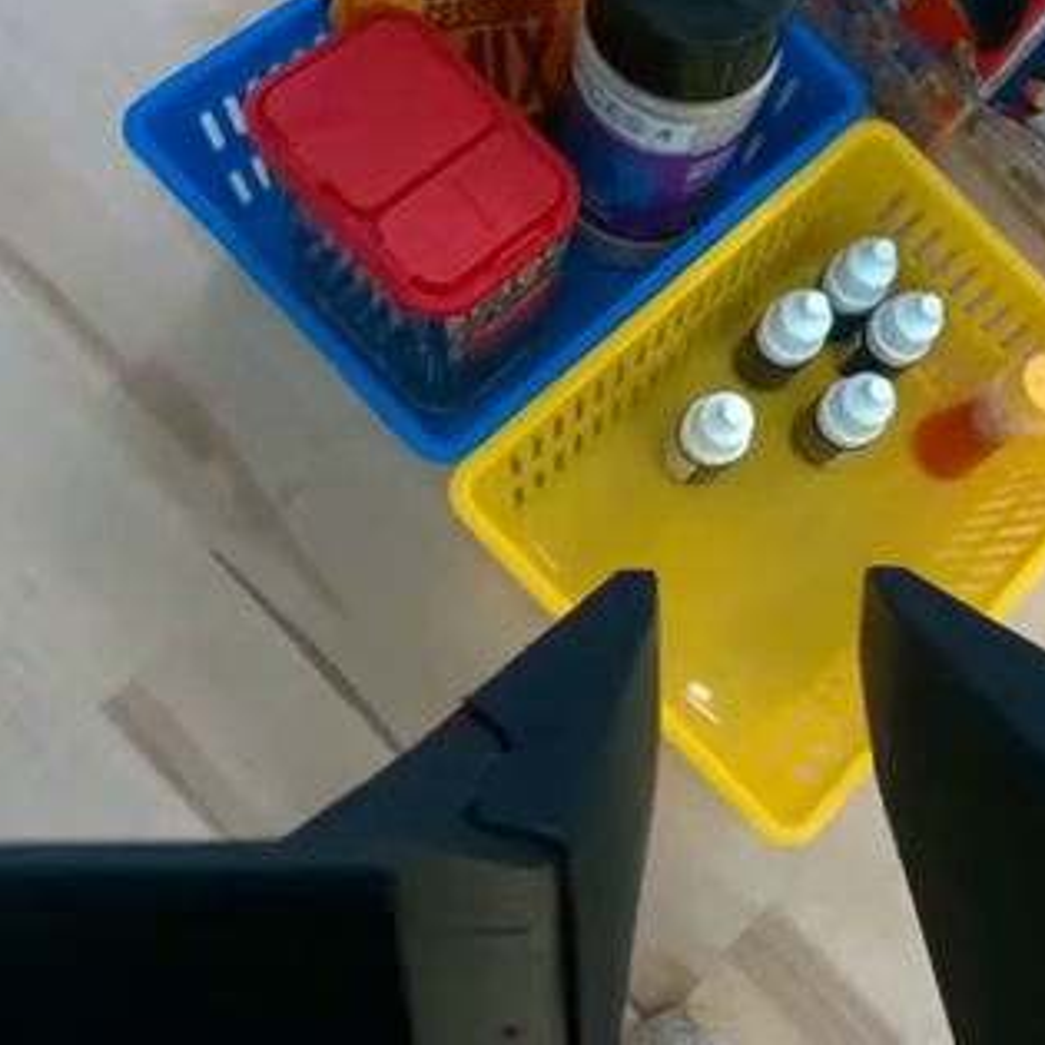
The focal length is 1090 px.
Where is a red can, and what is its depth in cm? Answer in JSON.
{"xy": [426, 180], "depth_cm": 22.8}
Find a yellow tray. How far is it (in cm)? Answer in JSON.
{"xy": [758, 542], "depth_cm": 30.8}
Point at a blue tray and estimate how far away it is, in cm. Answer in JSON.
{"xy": [190, 144], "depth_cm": 25.7}
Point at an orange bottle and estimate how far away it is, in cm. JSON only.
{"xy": [1030, 396], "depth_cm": 26.4}
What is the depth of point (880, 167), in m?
0.29
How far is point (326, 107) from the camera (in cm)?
22.6
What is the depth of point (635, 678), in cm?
8.2
